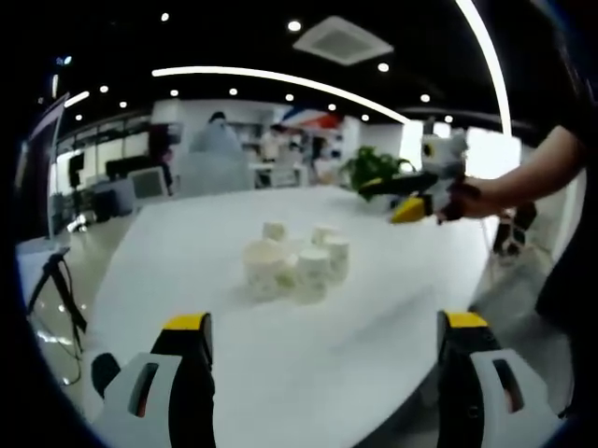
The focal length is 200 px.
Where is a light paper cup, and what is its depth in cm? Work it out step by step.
Location: (310, 270)
Edge pixels: (295, 275), (327, 275)
Size in pixels = 327 - 295 = 32 px
Physical size: about 5.3 cm
Distance = focal length * physical size / size in pixels = 200 * 5.3 / 32 = 33.1 cm
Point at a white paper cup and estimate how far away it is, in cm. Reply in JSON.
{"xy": [275, 231], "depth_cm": 44.1}
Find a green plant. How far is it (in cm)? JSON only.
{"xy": [368, 167], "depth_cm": 79.3}
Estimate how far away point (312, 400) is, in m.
0.163
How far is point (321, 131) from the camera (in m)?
5.468
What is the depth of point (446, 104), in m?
3.392
